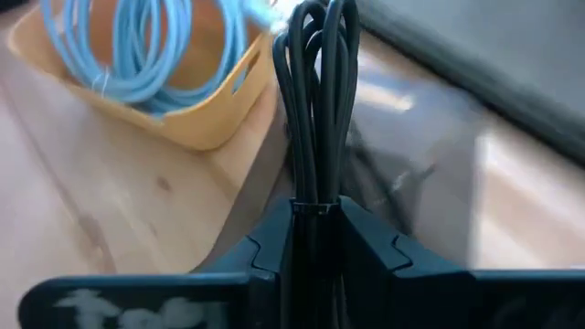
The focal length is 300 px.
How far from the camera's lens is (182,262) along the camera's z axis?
0.232 meters

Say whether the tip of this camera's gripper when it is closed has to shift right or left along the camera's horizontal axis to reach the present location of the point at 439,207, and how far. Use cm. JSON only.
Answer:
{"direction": "right", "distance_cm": 11.2}

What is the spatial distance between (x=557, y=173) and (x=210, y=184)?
0.306 metres

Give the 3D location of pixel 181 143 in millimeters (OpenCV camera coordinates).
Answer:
(-99, -18, 267)

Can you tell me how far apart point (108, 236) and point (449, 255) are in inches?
10.77

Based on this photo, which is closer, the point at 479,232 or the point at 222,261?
the point at 222,261

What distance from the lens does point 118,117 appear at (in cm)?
29.7

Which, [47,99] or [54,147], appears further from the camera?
[47,99]

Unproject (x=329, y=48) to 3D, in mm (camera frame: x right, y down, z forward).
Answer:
(12, -36, 93)

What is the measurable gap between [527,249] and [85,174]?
38.1 centimetres

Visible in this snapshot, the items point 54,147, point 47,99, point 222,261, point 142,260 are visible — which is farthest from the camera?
point 47,99

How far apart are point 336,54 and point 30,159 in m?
0.325

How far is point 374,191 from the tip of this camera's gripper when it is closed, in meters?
0.158

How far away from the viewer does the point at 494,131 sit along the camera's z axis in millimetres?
283

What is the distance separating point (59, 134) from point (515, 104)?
44.7 cm

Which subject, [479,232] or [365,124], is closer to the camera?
[479,232]

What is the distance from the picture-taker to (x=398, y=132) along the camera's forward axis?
0.285 meters

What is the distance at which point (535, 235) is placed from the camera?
23.3cm

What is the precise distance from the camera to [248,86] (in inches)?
10.08

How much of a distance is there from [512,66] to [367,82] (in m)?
0.166

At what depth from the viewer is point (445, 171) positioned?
0.264m

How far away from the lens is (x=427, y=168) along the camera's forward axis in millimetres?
265

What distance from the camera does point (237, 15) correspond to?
0.232 meters

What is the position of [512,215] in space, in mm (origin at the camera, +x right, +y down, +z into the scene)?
(181, 42, 242)

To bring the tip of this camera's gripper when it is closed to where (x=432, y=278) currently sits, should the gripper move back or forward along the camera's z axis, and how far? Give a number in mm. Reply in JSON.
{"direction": "back", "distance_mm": 58}

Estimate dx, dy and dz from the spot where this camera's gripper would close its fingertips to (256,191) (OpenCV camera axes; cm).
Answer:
(-4.1, 0.5, 15.1)

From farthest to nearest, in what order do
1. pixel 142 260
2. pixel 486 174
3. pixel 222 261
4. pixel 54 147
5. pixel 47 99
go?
1. pixel 47 99
2. pixel 54 147
3. pixel 486 174
4. pixel 142 260
5. pixel 222 261
